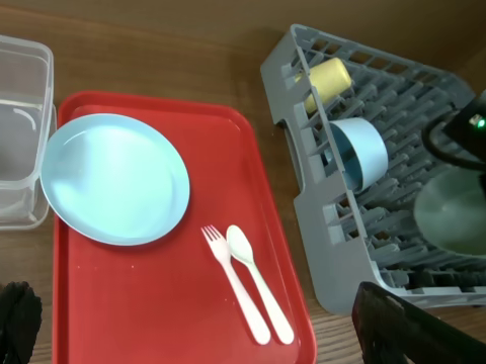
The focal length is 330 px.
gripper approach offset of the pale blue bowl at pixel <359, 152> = 340 millimeters
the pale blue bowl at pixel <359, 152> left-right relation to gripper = Right
